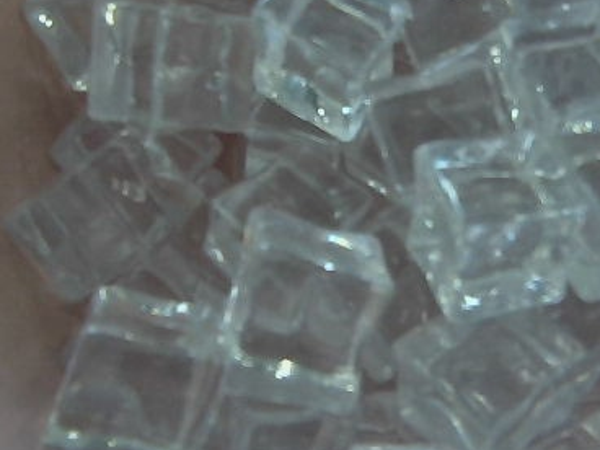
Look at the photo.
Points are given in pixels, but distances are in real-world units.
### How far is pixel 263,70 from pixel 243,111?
0.9 cm

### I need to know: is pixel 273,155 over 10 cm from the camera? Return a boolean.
true

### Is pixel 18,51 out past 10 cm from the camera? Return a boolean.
true

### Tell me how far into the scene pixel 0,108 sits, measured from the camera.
15.2 cm

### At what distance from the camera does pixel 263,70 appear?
14.9 cm

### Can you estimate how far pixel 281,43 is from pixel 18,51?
5.3 cm

